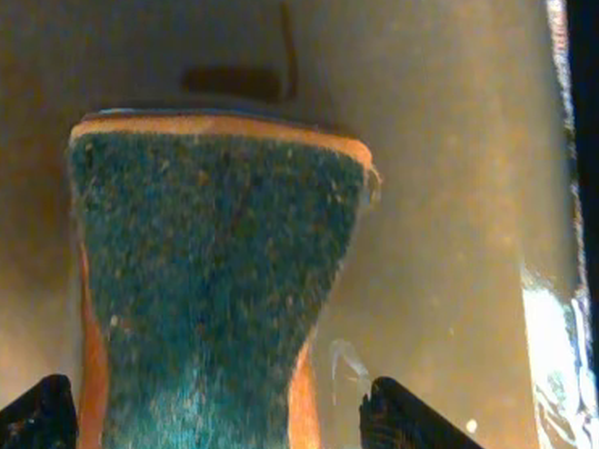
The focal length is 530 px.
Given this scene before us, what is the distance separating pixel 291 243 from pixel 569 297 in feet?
0.258

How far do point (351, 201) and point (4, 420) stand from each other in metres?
0.064

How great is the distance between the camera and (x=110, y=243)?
85mm

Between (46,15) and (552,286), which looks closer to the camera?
(46,15)

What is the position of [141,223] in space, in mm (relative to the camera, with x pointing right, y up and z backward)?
(-27, 0, -85)

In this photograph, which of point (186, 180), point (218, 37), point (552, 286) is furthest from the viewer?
point (552, 286)

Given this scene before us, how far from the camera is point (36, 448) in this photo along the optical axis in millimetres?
74

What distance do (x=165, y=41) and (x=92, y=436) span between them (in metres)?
0.079

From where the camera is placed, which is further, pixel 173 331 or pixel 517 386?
pixel 517 386

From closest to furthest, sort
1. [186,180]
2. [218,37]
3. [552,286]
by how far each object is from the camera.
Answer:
1. [186,180]
2. [218,37]
3. [552,286]

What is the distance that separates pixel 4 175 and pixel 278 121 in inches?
2.38

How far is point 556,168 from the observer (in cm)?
12.7

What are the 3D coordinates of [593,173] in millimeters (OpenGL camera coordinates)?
(62, 11, -123)

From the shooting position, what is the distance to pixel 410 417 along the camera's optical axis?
0.081 metres

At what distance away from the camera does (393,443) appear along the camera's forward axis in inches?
3.33

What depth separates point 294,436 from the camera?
0.099 m

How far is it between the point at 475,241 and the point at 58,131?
0.097m

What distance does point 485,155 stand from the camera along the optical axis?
12.4 centimetres

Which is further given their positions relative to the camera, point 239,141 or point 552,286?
point 552,286

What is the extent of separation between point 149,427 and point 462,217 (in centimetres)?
8.2

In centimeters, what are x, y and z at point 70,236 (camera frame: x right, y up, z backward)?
(-5.1, -0.3, -11.0)

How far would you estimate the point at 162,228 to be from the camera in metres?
0.086

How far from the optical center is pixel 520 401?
5.46 inches
